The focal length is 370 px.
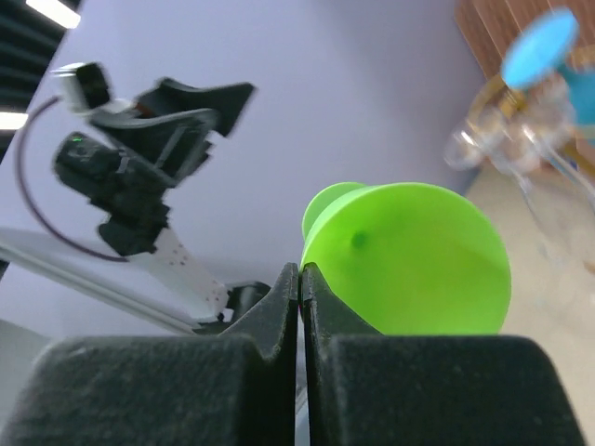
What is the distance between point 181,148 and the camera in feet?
1.113

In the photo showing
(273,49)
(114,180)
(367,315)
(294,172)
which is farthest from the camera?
(294,172)

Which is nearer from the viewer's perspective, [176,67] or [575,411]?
[575,411]

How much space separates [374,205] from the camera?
0.146 metres

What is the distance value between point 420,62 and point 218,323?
0.716 metres

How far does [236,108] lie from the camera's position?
0.420 m

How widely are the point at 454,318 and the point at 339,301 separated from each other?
0.258ft

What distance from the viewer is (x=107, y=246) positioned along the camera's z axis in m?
0.848

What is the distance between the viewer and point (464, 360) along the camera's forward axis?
3.3cm

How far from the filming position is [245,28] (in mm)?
759

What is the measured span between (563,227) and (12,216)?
43.57 inches

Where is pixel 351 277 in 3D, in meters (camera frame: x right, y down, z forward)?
(0.021, 0.021, 0.158)

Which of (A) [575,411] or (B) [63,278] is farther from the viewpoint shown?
(B) [63,278]

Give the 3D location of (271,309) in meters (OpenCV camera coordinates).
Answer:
(-0.008, 0.021, 0.092)

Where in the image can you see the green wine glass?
(409,260)

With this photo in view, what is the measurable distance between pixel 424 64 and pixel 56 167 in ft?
2.521

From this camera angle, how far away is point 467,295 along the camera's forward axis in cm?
15.2

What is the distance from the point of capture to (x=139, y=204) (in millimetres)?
439
